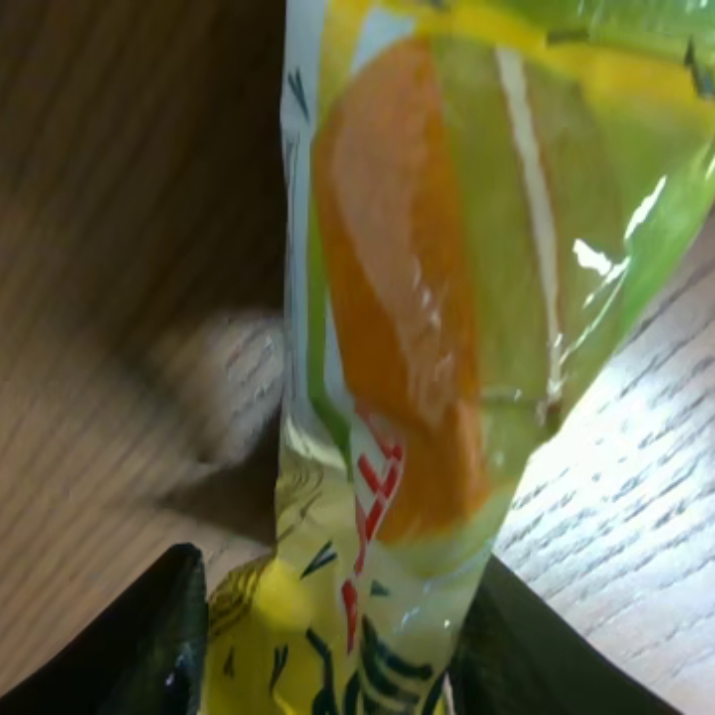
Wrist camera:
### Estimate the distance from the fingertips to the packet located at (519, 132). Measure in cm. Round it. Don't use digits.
seven centimetres

